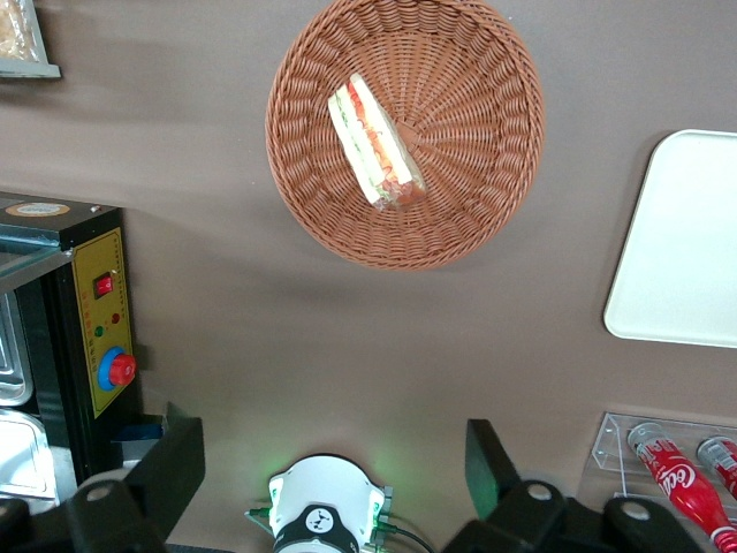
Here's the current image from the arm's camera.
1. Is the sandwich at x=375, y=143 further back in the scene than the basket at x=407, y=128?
No.
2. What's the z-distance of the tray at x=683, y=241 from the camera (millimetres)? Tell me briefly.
Approximately 549 mm.
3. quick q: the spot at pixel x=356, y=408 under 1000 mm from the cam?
Yes.
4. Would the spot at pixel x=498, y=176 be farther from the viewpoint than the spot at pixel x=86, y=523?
Yes.
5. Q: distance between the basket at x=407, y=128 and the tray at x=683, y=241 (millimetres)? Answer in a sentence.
The distance is about 370 mm.
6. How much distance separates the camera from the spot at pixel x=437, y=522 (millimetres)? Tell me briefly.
Around 752 mm.
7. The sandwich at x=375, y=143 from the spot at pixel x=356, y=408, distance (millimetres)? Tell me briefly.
Roughly 406 mm in a straight line.
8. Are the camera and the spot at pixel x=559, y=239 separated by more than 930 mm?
No.
